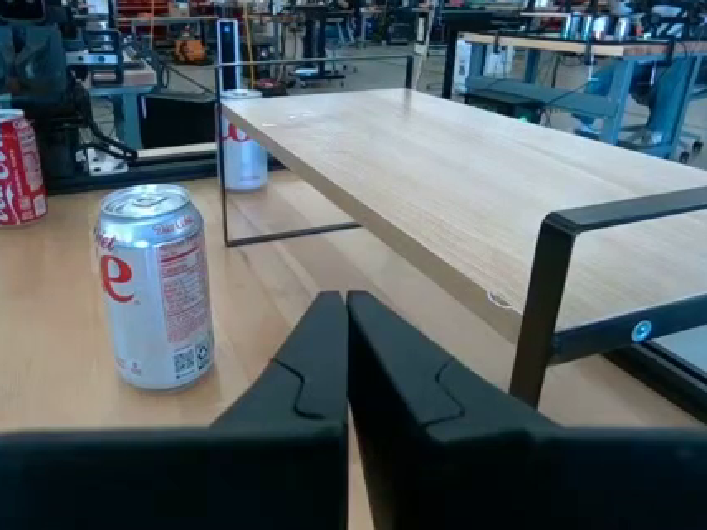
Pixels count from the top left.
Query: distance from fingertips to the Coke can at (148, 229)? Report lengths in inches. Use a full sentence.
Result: Measured from the fingertips, the Coke can at (148, 229) is 8.3 inches away.
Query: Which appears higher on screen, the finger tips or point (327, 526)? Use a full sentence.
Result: In the shot, the finger tips appear higher than point (327, 526).
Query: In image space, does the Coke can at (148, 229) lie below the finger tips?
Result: No.
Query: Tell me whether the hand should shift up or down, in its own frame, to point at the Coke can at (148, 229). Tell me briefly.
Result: You'd move down.
